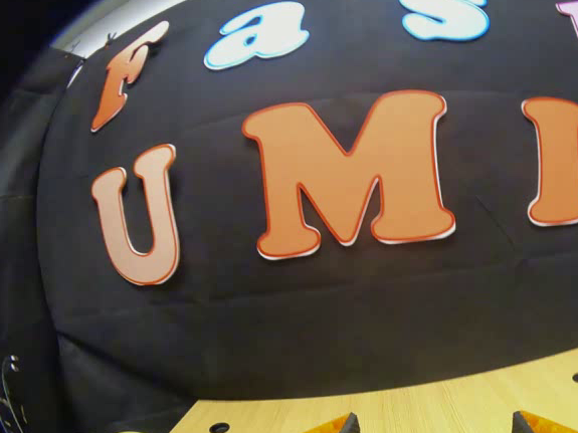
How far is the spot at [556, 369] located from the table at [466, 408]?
Straight line: 242mm.
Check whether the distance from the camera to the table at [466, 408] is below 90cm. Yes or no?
yes
